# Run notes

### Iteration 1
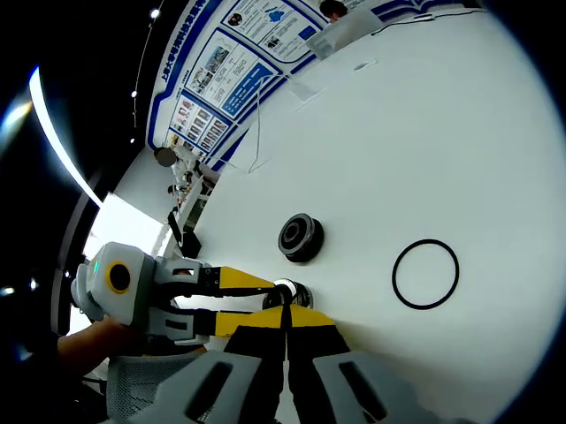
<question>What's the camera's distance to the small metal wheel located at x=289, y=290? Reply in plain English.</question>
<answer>From where the picture was taken, the small metal wheel located at x=289, y=290 is about 13.5 cm away.</answer>
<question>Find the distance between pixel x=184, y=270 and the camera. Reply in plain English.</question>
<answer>Looking through the camera, pixel x=184, y=270 is about 15.2 cm away.</answer>

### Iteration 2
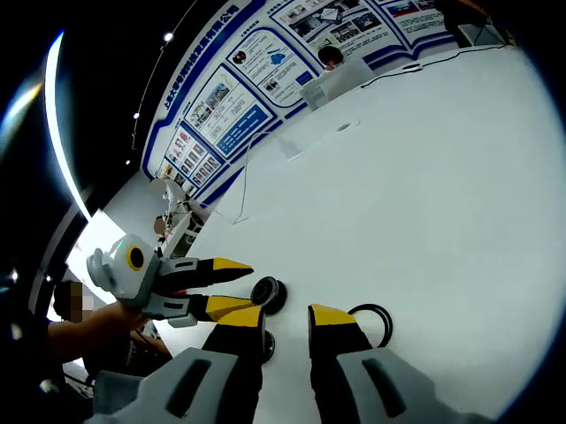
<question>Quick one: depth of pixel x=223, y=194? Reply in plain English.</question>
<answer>Relative to the camera, pixel x=223, y=194 sits at a depth of 345.0 cm.</answer>
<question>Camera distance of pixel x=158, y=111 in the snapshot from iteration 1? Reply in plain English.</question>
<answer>The photo places pixel x=158, y=111 in the snapshot from iteration 1 at a depth of 240.1 cm.</answer>

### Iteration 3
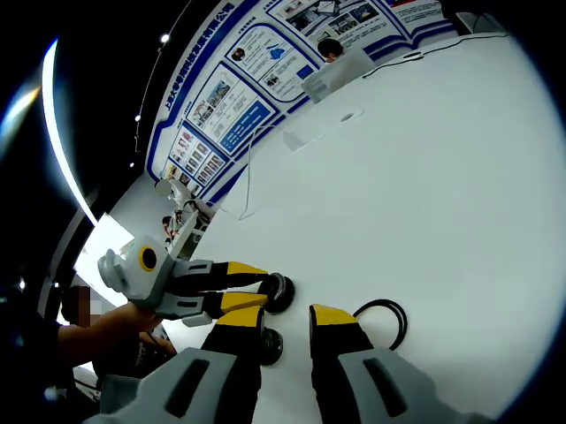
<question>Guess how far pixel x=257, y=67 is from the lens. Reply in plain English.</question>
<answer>The distance between the lens and pixel x=257, y=67 is 159.3 cm.</answer>
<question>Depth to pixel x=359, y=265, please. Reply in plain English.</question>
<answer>In camera coordinates, pixel x=359, y=265 has a depth of 15.2 cm.</answer>
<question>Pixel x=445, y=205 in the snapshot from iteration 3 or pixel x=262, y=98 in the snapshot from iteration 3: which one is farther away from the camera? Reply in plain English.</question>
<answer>Between pixel x=445, y=205 in the snapshot from iteration 3 and pixel x=262, y=98 in the snapshot from iteration 3, the more distant from the lens is pixel x=262, y=98 in the snapshot from iteration 3.</answer>

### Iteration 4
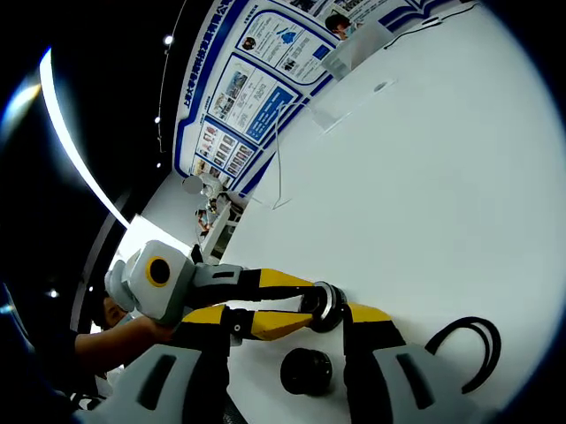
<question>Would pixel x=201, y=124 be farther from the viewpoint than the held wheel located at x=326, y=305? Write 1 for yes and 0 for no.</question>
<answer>1</answer>
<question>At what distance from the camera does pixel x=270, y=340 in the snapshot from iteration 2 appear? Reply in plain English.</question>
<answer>Along the camera's viewing axis, pixel x=270, y=340 in the snapshot from iteration 2 is 15.7 cm out.</answer>
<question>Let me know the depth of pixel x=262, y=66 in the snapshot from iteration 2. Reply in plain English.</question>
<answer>Looking through the camera, pixel x=262, y=66 in the snapshot from iteration 2 is about 157.8 cm away.</answer>
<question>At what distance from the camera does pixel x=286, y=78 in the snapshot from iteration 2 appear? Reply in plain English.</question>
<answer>From the lens, pixel x=286, y=78 in the snapshot from iteration 2 is about 165.7 cm away.</answer>
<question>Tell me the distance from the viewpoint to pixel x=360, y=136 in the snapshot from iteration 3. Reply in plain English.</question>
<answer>The range from the camera to pixel x=360, y=136 in the snapshot from iteration 3 is 29.9 cm.</answer>
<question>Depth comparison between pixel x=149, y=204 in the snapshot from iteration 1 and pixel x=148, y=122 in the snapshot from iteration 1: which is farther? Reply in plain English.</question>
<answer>Checking pixel x=149, y=204 in the snapshot from iteration 1 against pixel x=148, y=122 in the snapshot from iteration 1, the farther from the camera turns out to be pixel x=149, y=204 in the snapshot from iteration 1.</answer>
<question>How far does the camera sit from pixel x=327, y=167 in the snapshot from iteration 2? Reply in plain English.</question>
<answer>From the lens, pixel x=327, y=167 in the snapshot from iteration 2 is about 33.9 cm away.</answer>
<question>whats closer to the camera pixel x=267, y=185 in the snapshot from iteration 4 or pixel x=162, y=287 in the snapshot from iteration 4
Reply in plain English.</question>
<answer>Pixel x=267, y=185 in the snapshot from iteration 4 and pixel x=162, y=287 in the snapshot from iteration 4 differ in depth, and the closer of them is pixel x=162, y=287 in the snapshot from iteration 4.</answer>
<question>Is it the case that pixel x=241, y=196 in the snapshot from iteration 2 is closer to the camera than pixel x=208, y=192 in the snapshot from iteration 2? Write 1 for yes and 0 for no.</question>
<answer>1</answer>
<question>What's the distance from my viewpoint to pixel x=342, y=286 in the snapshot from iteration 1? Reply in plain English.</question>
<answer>From where the picture was taken, pixel x=342, y=286 in the snapshot from iteration 1 is about 12.5 cm away.</answer>
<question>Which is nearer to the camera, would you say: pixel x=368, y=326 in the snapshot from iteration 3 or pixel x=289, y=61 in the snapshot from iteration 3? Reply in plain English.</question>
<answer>Weighing pixel x=368, y=326 in the snapshot from iteration 3 against pixel x=289, y=61 in the snapshot from iteration 3 for camera distance, the nearer is pixel x=368, y=326 in the snapshot from iteration 3.</answer>
